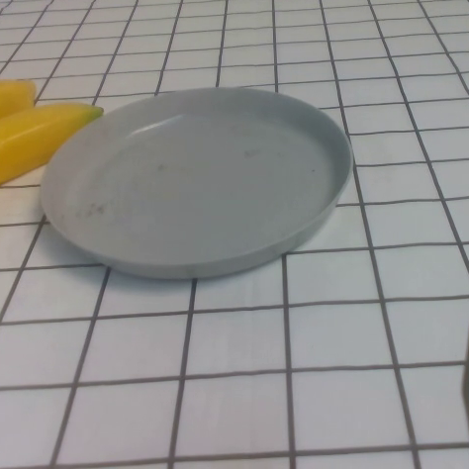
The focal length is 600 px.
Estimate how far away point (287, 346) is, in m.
0.284
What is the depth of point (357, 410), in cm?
25.6
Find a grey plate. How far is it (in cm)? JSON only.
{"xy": [196, 176], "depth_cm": 39.4}
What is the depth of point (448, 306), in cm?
29.8
